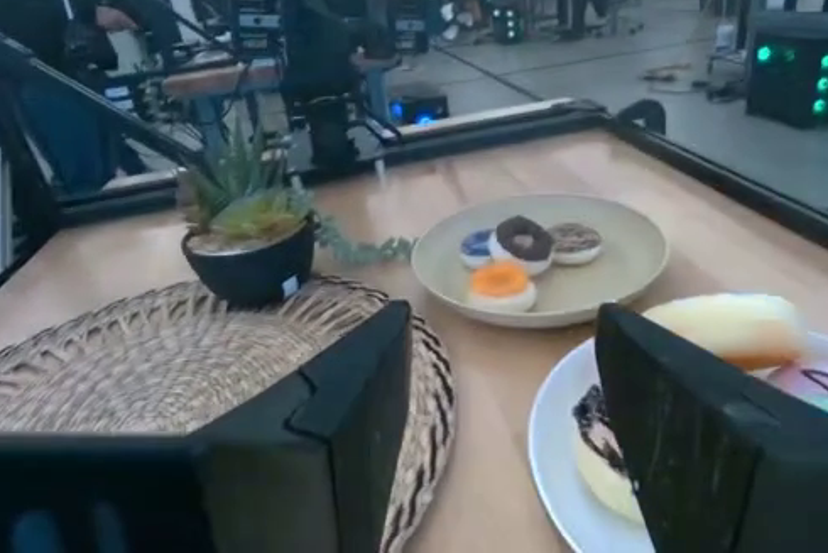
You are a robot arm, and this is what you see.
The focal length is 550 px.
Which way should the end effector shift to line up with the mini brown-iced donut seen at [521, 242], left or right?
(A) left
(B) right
B

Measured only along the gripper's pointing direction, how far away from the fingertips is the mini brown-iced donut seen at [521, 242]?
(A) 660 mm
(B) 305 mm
B

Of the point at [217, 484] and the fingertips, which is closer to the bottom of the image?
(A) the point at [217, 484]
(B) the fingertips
A

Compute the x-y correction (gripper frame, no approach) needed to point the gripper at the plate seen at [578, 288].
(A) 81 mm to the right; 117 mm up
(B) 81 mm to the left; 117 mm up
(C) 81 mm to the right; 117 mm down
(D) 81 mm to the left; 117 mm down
C

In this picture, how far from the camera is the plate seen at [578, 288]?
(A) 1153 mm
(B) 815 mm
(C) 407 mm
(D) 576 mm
C

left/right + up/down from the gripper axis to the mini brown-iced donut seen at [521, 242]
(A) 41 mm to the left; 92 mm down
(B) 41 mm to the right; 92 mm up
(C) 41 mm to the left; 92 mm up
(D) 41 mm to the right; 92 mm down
D

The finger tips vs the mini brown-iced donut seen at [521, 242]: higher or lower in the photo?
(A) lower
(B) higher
A

